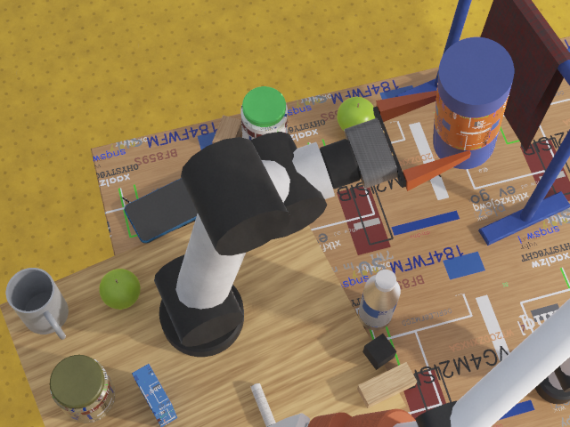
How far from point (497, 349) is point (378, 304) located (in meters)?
0.23

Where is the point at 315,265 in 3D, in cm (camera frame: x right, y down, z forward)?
(5.0, 8.5, 152.5)

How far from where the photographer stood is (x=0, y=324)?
7.650ft

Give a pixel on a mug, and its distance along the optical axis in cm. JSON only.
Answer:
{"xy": [34, 296], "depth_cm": 149.2}

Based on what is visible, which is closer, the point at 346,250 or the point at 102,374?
the point at 102,374

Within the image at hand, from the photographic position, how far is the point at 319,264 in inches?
60.05

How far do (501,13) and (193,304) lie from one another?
601 mm

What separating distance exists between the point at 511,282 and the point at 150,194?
2.001ft

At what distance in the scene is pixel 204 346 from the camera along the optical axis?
4.690ft

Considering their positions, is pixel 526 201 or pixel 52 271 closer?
pixel 526 201

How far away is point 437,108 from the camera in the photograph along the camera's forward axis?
119.8 centimetres

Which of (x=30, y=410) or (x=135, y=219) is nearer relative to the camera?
(x=135, y=219)

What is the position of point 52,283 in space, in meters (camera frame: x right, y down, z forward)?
(-0.344, 0.104, 1.395)

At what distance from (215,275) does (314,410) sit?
31.0cm

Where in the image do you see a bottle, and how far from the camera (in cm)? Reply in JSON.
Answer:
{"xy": [378, 300], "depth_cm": 137.1}

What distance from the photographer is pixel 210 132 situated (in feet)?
5.34

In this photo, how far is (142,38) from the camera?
269.1 cm

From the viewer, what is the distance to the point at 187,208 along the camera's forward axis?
5.101 feet

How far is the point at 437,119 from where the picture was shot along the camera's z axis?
122.4 centimetres
